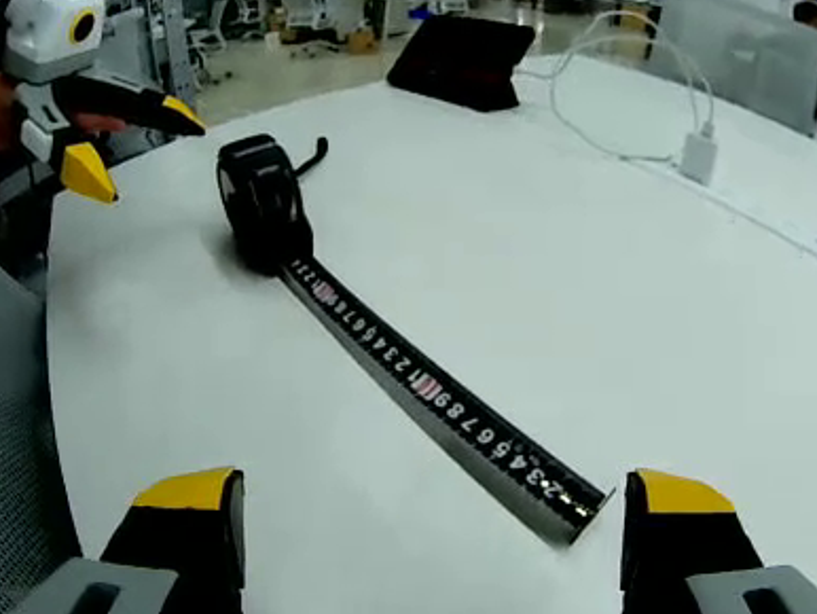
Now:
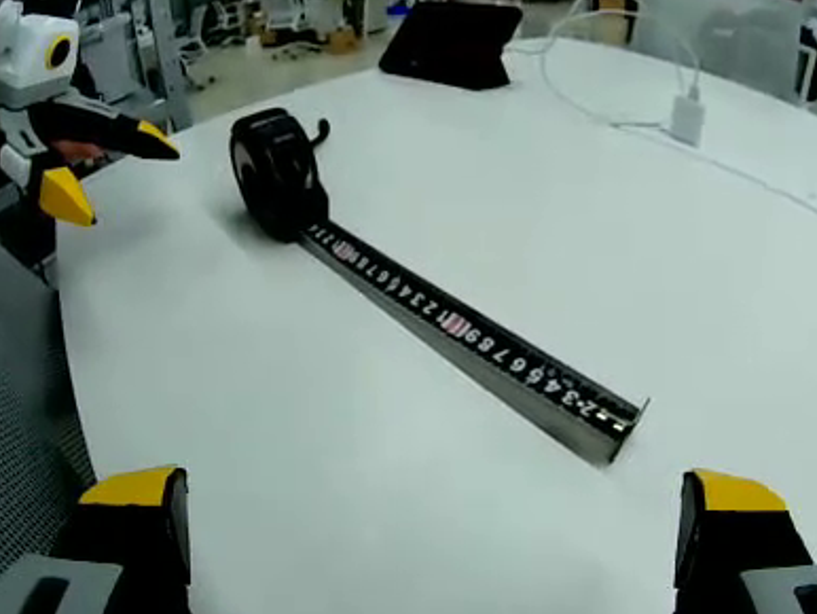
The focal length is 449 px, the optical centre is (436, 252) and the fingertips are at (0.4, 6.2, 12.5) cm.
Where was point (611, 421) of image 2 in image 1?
[574, 505]
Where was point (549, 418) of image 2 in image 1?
[511, 495]
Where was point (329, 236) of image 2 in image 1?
[310, 273]
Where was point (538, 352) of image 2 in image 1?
[508, 425]
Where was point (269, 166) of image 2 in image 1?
[252, 198]
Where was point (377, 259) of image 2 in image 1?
[355, 305]
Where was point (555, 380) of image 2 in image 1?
[522, 455]
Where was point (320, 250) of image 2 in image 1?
[300, 289]
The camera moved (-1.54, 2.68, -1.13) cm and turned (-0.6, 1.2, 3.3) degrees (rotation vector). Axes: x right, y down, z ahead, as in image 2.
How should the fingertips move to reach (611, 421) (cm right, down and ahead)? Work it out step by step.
In image 1: (574, 505)
Lens distortion: too large to triangulate
Depth: about 16.9 cm
Right of the camera: about 7.4 cm
Down from the camera: about 7.1 cm
Offset = (right, down, depth) - fingertips = (7.4, 7.1, 16.9) - (0.4, 6.2, 12.5) = (7.0, 0.9, 4.4) cm
Would closing now pinch that exact spot? no
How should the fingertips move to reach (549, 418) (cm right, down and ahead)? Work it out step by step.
In image 1: (511, 495)
Lens distortion: too large to triangulate
Depth: about 18.3 cm
Right of the camera: about 4.9 cm
Down from the camera: about 7.2 cm
Offset = (right, down, depth) - fingertips = (4.9, 7.2, 18.3) - (0.4, 6.2, 12.5) = (4.5, 1.0, 5.8) cm
Would closing now pinch that exact spot? no
